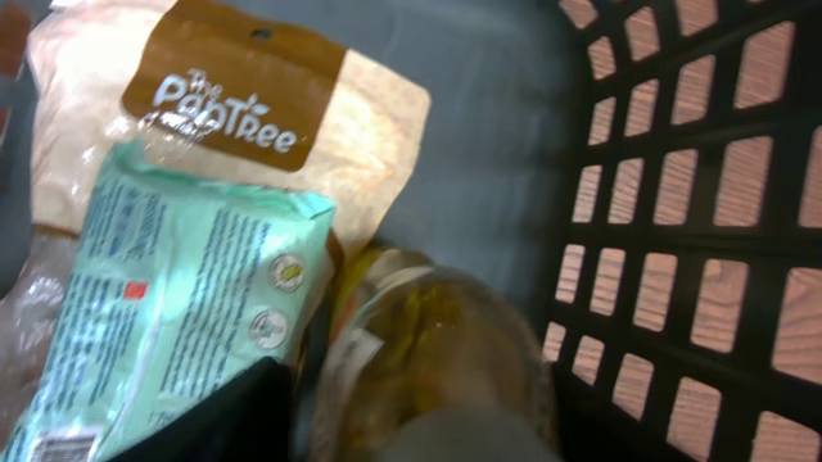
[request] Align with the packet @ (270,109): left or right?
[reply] I'd say left.
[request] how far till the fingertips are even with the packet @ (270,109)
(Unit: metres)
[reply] Something like 0.097 metres.
